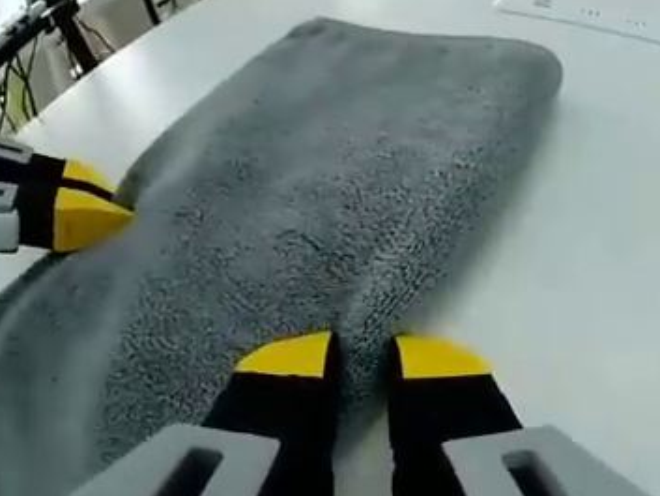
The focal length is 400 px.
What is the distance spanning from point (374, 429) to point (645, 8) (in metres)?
0.358

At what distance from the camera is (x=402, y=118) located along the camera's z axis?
163mm

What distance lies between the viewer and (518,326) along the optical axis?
0.120m

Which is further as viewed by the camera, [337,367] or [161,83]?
[161,83]

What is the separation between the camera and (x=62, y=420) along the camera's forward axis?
12.7cm

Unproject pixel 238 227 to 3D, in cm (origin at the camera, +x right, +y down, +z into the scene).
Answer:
(-3.6, -0.7, 15.4)

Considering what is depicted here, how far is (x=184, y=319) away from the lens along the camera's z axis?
0.136 meters

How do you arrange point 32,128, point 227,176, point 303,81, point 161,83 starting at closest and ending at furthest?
1. point 227,176
2. point 303,81
3. point 161,83
4. point 32,128

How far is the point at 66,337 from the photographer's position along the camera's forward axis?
0.488 ft

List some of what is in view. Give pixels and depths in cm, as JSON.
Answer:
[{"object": "towel", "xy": [313, 191], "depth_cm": 15.3}]

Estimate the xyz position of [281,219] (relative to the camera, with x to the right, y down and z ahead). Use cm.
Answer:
(-1.8, -1.0, 15.0)

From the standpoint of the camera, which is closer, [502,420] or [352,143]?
[502,420]

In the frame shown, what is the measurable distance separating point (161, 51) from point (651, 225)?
46.3 cm

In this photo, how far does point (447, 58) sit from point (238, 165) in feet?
0.387

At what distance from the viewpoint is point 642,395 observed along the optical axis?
0.091 metres

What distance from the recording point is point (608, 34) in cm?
19.6

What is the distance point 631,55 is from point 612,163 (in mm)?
114

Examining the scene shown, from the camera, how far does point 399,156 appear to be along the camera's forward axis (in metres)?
0.151
